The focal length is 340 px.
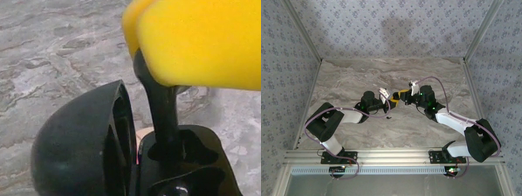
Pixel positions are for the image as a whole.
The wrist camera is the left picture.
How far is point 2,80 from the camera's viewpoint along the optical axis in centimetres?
36.4

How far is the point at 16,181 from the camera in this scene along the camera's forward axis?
0.878ft

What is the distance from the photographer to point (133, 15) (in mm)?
82

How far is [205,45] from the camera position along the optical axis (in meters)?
0.064

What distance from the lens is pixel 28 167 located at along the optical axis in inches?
10.94

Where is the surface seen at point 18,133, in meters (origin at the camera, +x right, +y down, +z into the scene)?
(-0.093, 0.030, 0.307)

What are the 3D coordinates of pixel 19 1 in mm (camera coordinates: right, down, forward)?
(-153, -136, 517)

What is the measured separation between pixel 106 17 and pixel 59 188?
1.506ft

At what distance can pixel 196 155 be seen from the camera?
0.277ft

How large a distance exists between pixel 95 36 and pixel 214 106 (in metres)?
0.187

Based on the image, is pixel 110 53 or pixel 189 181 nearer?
pixel 189 181

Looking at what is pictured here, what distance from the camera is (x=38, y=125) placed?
317mm

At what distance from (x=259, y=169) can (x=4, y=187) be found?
203mm

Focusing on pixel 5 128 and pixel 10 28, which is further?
pixel 10 28

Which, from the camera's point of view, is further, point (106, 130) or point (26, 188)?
point (26, 188)

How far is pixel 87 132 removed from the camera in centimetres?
6.3

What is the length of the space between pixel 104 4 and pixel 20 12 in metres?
0.119

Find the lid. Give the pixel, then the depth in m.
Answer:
[76,164], 0.057 m
